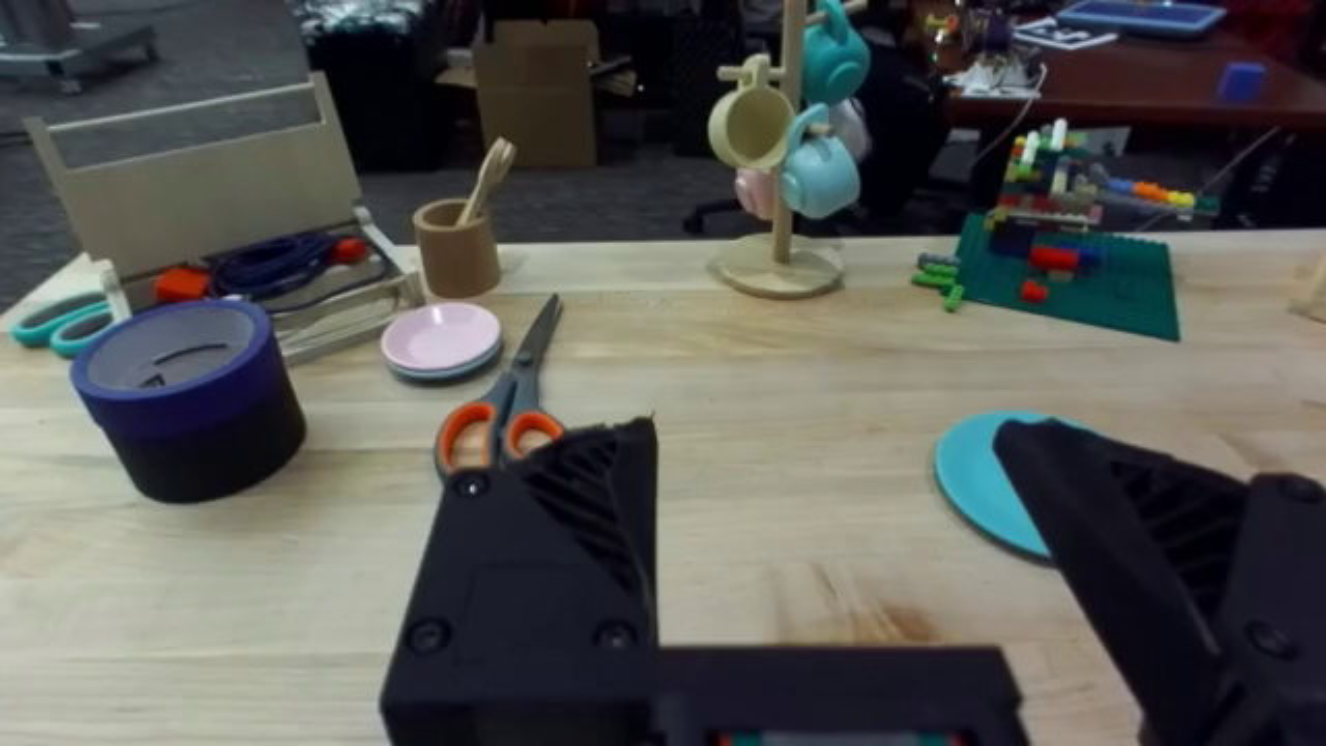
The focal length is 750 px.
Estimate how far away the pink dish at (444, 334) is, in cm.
51.5
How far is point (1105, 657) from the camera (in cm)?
32.8
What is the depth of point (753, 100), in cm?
51.5
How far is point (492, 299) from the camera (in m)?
0.586
